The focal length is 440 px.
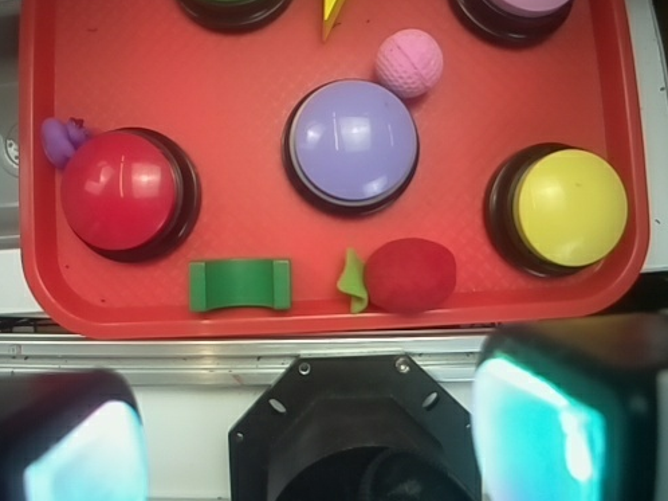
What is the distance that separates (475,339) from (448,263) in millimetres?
62

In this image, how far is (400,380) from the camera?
0.264 m

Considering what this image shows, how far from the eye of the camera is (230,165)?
0.285 m

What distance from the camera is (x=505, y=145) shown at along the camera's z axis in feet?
0.978

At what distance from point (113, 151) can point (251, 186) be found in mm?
85

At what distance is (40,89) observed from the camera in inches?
10.61

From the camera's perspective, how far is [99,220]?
244 millimetres

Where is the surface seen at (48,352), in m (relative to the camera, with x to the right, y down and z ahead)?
(-0.186, 0.067, 0.275)

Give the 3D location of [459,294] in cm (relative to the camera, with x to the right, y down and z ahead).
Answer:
(8.2, 2.9, 29.2)

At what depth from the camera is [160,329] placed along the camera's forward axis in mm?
269

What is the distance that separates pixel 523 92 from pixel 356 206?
144 mm

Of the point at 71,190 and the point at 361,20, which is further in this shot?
the point at 361,20

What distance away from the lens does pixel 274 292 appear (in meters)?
0.270

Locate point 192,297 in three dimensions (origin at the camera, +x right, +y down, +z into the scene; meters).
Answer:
(-0.083, 0.028, 0.256)

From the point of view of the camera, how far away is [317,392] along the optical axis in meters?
0.259

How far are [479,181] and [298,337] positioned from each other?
0.157m

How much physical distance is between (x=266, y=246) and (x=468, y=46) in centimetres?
19.3

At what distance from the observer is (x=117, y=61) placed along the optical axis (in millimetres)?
282

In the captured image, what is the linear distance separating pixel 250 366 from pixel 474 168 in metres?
0.196

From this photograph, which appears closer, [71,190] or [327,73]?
[71,190]
